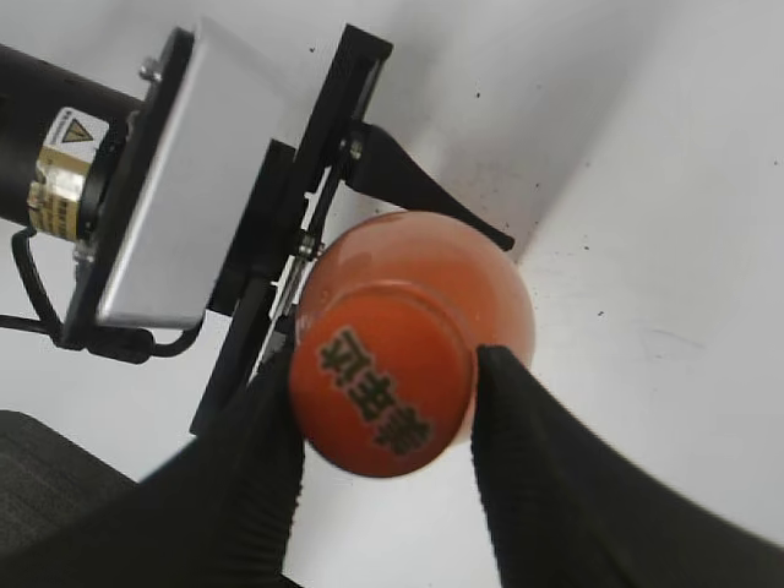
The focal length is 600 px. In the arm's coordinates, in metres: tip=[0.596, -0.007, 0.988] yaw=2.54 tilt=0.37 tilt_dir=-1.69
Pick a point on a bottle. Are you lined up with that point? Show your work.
Bottle: pixel (401, 300)
Going straight down, the gripper lands at: (388, 397)
Error right in the image ~ 0.006 m
Error up in the image ~ 0.023 m
Image right, in the arm's axes = (cos(yaw), sin(yaw)) = (cos(2.54), sin(2.54)) = (-0.824, 0.566)
Image up, in the arm's axes = (-sin(yaw), cos(yaw)) = (-0.566, -0.824)
Move = error right * image right + error up * image up = 0.006 * (-0.824, 0.566) + 0.023 * (-0.566, -0.824) = (-0.018, -0.016) m
Goal = tip + move = (0.596, -0.007) + (-0.018, -0.016) = (0.578, -0.023) m
Distance to move = sqrt((-0.018)**2 + (-0.016)**2) = 0.024 m
Lined up (within 0.02 m)? 0.024 >= 0.02, so no
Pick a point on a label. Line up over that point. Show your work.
Label: pixel (75, 135)
Going straight down, the gripper lands at: (388, 397)
Error right in the image ~ -0.105 m
Error up in the image ~ 0.061 m
Image right, in the arm's axes = (cos(yaw), sin(yaw)) = (cos(2.54), sin(2.54)) = (-0.824, 0.566)
Image up, in the arm's axes = (-sin(yaw), cos(yaw)) = (-0.566, -0.824)
Move = error right * image right + error up * image up = -0.105 * (-0.824, 0.566) + 0.061 * (-0.566, -0.824) = (0.052, -0.110) m
Goal = tip + move = (0.596, -0.007) + (0.052, -0.110) = (0.648, -0.117) m
Distance to move = sqrt(0.052**2 + (-0.110)**2) = 0.122 m
Already lined up (within 0.02 m)? 0.122 >= 0.02, so no
